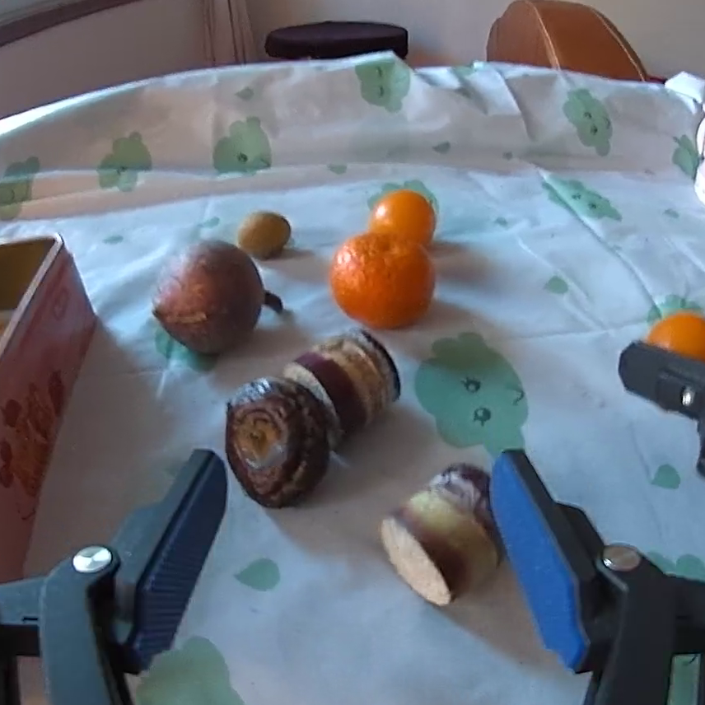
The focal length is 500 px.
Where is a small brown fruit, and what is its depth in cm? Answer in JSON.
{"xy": [265, 234], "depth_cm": 26.0}
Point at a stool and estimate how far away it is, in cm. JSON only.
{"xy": [329, 37], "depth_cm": 176.3}
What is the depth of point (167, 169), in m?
0.343
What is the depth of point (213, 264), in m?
0.191
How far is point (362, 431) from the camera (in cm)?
18.3
